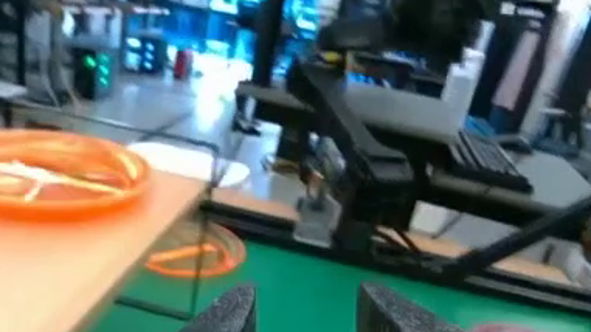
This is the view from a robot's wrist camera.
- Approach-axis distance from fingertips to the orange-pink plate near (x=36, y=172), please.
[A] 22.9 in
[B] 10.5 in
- B
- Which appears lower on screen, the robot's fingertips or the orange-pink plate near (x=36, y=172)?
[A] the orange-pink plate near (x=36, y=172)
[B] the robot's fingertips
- B
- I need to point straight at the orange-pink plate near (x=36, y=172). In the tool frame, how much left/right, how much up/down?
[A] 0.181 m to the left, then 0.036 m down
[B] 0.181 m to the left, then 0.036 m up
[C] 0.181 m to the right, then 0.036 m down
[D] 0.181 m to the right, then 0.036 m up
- A
